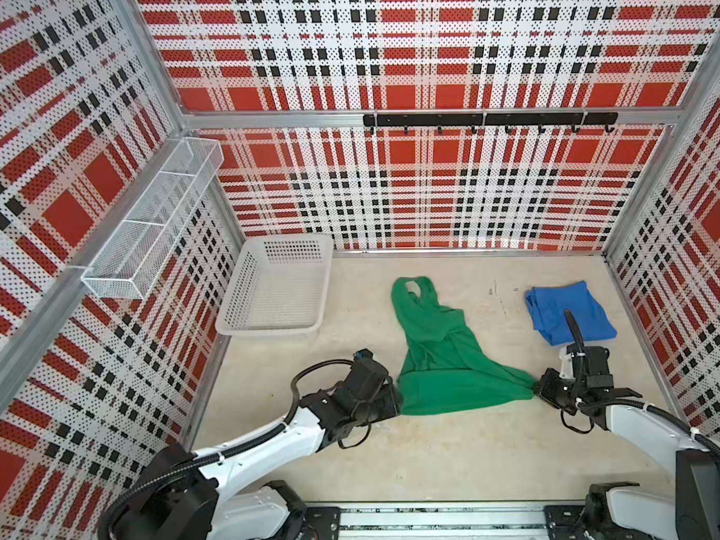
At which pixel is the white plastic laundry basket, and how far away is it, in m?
(278, 285), 1.152 m
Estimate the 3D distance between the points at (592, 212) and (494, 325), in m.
0.477
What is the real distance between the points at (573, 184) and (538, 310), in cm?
38.0
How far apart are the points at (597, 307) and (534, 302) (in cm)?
17.1
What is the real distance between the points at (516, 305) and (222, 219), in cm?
89.3
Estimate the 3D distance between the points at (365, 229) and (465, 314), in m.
0.430
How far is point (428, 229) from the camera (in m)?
1.244
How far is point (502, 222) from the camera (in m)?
1.219
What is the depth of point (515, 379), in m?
0.928
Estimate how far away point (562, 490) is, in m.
0.801
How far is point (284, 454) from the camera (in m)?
0.535
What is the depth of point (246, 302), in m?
1.071
